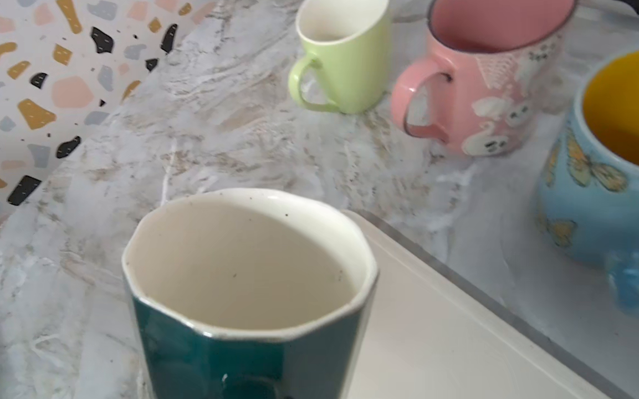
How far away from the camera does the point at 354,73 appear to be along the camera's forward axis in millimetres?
362

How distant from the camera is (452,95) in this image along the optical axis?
30.9 centimetres

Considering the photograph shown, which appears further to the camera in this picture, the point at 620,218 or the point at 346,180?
the point at 346,180

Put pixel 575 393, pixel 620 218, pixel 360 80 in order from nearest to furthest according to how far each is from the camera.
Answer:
pixel 620 218
pixel 575 393
pixel 360 80

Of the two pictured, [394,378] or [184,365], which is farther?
[394,378]

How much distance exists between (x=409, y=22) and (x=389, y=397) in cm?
37.8

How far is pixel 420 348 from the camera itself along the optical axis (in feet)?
0.989

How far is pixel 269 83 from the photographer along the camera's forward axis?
478mm

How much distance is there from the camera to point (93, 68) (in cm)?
55.0

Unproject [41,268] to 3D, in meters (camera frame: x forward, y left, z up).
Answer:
(0.426, 0.362, -0.085)

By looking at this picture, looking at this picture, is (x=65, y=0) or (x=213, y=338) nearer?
(x=213, y=338)

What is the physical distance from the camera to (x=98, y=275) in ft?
1.317

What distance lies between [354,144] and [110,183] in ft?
1.071

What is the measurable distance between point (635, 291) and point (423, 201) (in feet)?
0.467

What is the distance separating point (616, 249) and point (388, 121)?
0.205 m

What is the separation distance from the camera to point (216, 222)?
148mm

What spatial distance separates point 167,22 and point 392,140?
457 mm

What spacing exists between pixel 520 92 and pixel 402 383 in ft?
0.699

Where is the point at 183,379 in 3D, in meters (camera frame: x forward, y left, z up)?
(0.095, 0.037, -0.045)

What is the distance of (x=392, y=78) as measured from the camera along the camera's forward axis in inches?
17.04

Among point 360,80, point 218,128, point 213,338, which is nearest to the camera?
point 213,338

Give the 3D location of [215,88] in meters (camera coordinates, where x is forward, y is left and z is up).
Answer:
(0.500, 0.145, 0.144)

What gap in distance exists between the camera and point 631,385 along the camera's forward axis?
275 mm
